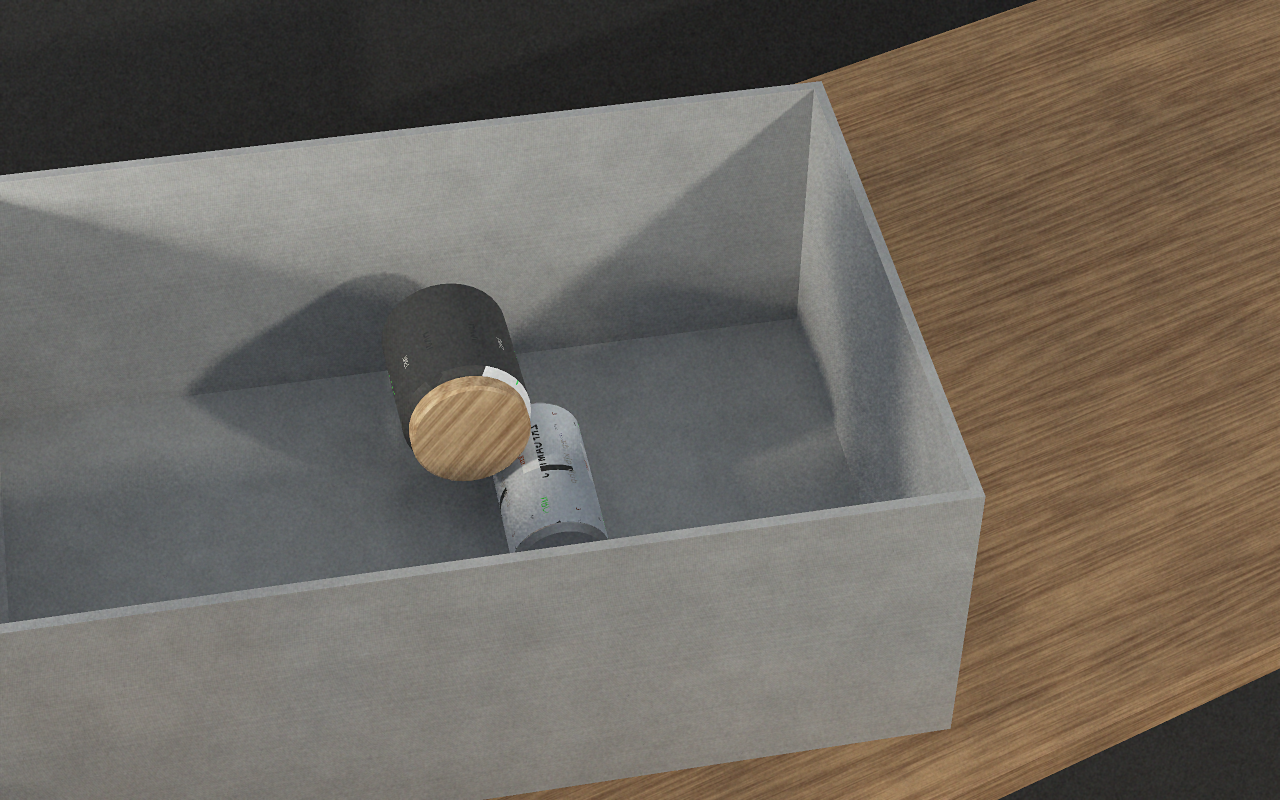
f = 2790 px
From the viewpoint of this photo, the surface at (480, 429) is 6.1ft away.
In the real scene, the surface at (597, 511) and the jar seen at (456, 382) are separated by 0.4ft, point to point.
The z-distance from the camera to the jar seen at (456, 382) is 6.0ft.
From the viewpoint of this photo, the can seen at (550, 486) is 6.1ft away.
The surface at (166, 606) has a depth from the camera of 5.2ft.
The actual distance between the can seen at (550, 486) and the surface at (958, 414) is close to 1.1ft.
